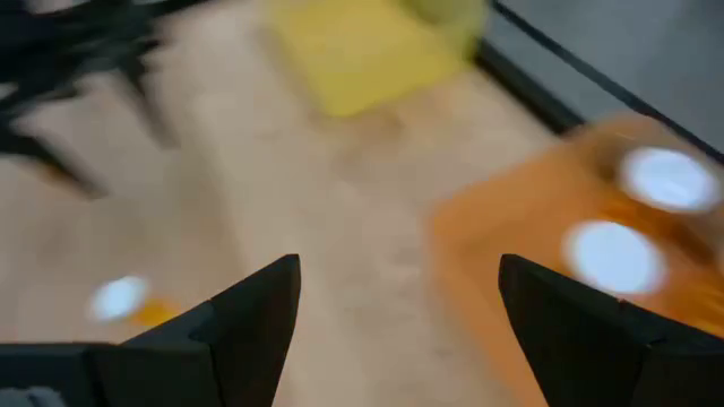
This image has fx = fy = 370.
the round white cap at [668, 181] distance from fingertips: 21.6 centimetres
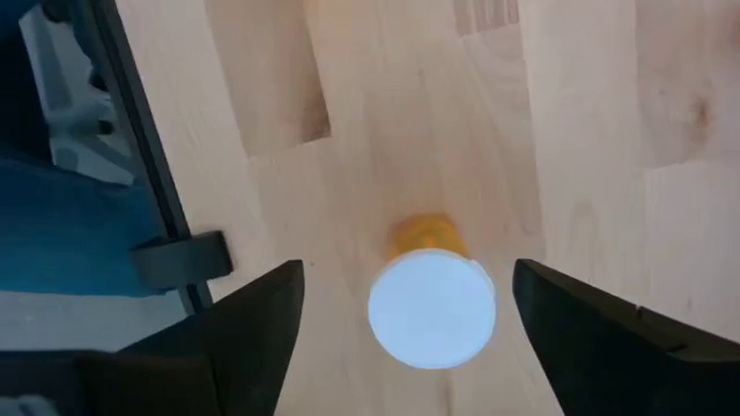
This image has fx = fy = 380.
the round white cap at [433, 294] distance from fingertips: 2.8 centimetres
